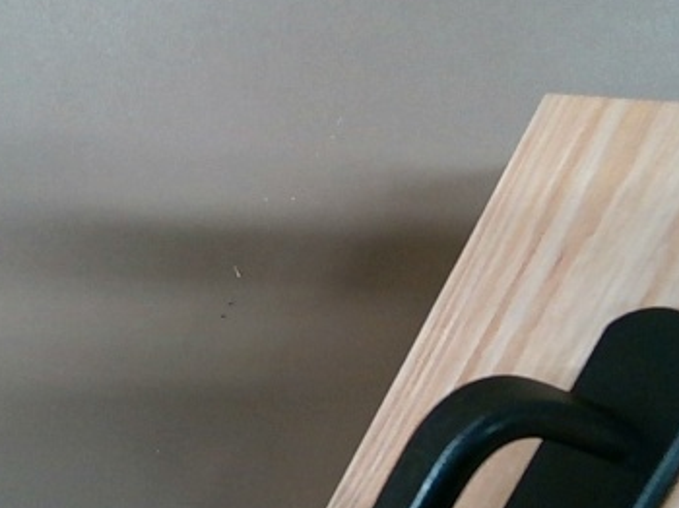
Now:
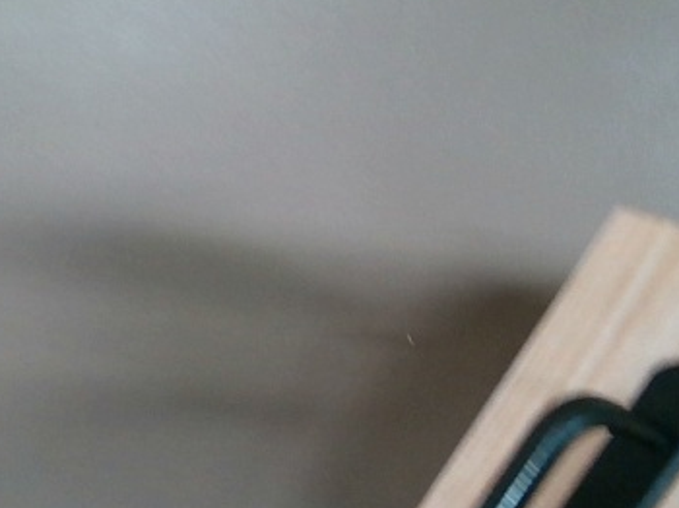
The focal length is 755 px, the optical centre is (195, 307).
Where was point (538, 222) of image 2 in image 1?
[384, 112]
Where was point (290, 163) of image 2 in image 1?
[47, 61]
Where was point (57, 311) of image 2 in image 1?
out of view
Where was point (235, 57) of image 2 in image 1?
out of view
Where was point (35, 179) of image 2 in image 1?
out of view
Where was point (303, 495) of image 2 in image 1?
[136, 484]
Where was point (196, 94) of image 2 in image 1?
out of view
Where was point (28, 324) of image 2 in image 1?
out of view
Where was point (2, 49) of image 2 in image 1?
out of view
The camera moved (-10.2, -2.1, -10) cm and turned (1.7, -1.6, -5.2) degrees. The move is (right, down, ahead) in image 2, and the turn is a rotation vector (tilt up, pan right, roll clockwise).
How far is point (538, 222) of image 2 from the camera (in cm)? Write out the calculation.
In image 1: (384, 112)
Lens distortion: small
Corrected for the turn = (384, 112) rotated by (-1.7, 1.6, 5.2) degrees = (421, 153)
Disparity in x = 421 - 538 = -117 px
Pixels from centre = 421 - 195 = 226 px
Depth = (focal length * move right - pixels from centre * move ahead) / disparity = (755 * (-10.2) - 226 * (-10)) / (-117) = (-7701 - (-2260)) / (-117) = -5441 / (-117) = 46.5 cm
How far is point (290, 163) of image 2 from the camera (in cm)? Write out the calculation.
In image 1: (47, 61)
Lens distortion: small
Corrected for the turn = (47, 61) rotated by (-1.7, 1.6, 5.2) degrees = (92, 75)
Disparity in x = 92 - 290 = -198 px
Pixels from centre = 92 - 195 = -103 px
Depth = (focal length * move right - pixels from centre * move ahead) / disparity = (755 * (-10.2) - (-103) * (-10)) / (-198) = (-7701 - 1030) / (-198) = -8731 / (-198) = 44.1 cm
